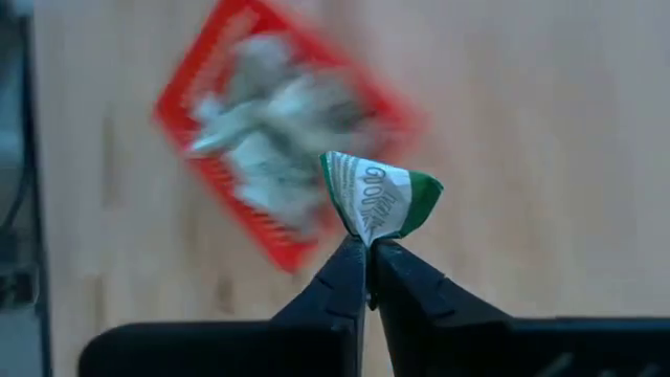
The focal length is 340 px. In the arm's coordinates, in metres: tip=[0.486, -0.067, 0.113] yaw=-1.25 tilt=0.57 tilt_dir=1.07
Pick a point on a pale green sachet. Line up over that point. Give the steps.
Pale green sachet: pixel (384, 195)
Where the gripper would land: (431, 226)
Offset right in the picture ≈ 0.004 m
Offset up in the picture ≈ 0.016 m
Picture right, in the arm's axes = (cos(yaw), sin(yaw)) = (cos(-1.25), sin(-1.25)) = (0.315, -0.949)
Picture up, in the arm's axes = (-sin(yaw), cos(yaw)) = (0.949, 0.315)
Move = offset right * picture right + offset up * picture up = 0.004 * (0.315, -0.949) + 0.016 * (0.949, 0.315) = (0.016, 0.001) m
New position = tip + move = (0.486, -0.067) + (0.016, 0.001) = (0.502, -0.066) m
Distance to move = sqrt(0.016^2 + 0.001^2) = 0.016 m
Lined up before the move (within 0.02 m)? 0.016 < 0.02, so yes
